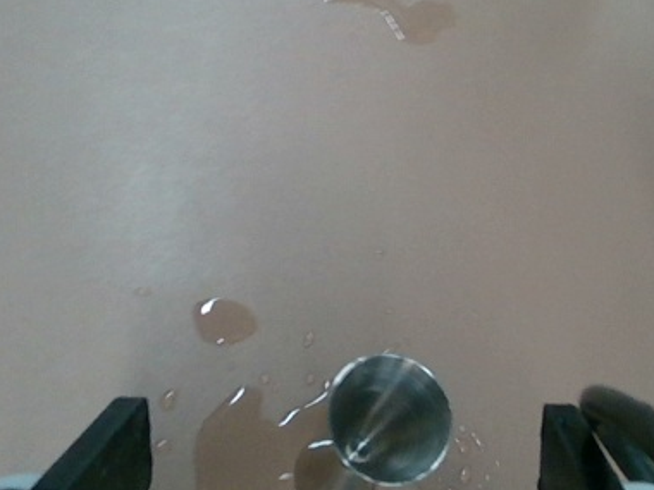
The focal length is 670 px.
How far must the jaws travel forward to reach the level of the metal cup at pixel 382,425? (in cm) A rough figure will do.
10 centimeters
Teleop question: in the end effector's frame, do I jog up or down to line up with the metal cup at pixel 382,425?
down
